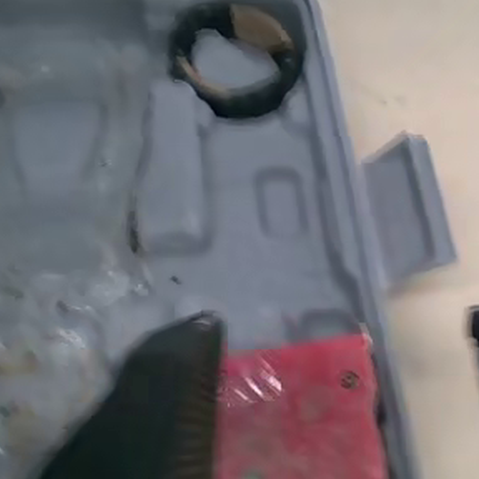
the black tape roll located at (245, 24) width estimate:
0.045 metres.
